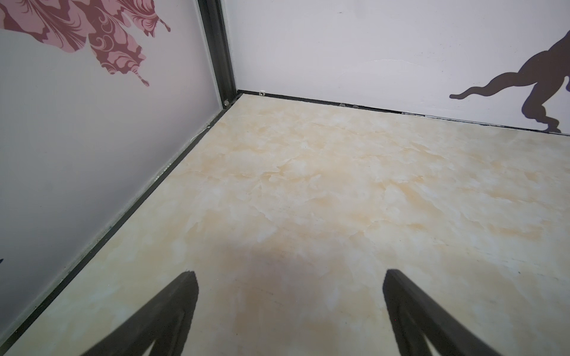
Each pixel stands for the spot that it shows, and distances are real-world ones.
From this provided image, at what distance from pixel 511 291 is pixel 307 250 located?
7.04 inches

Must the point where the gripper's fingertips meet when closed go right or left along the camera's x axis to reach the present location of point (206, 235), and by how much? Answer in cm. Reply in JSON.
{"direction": "left", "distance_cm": 8.6}

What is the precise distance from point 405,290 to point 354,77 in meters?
0.400

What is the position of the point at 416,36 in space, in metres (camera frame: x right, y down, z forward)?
(0.220, -0.212, 0.340)

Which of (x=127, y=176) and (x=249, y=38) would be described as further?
(x=249, y=38)

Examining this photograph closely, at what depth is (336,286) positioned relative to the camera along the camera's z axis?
0.580ft

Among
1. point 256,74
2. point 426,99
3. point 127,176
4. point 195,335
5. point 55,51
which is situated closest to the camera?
point 195,335

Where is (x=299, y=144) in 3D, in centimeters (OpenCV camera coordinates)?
(1.7, -3.6, 31.4)

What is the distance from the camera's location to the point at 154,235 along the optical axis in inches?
8.26

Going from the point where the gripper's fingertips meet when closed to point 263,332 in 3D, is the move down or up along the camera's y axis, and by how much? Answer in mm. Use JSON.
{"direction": "down", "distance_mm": 68}

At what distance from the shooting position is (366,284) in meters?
0.178

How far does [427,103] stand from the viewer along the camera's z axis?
1.292ft

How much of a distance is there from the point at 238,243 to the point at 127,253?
10.9 centimetres

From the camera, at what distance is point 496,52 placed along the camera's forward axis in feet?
1.078

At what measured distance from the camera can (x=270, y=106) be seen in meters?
0.396

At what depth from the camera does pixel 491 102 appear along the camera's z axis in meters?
0.367

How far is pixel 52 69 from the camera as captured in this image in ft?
0.649

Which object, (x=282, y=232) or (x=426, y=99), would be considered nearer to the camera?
(x=282, y=232)

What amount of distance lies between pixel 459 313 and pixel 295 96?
41.4cm

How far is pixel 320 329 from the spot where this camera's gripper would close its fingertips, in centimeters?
9.5

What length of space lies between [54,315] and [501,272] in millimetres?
389

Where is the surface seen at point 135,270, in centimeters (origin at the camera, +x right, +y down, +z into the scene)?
(-14.4, 8.9, 18.6)

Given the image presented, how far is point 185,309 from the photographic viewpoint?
3.46 inches

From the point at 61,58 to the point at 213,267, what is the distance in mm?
250

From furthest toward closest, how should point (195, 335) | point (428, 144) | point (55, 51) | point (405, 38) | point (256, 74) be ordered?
point (256, 74) > point (405, 38) > point (428, 144) > point (55, 51) > point (195, 335)

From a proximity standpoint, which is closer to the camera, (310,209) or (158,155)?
(310,209)

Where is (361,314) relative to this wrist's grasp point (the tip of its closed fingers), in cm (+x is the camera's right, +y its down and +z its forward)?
(6.1, 6.0, 6.9)
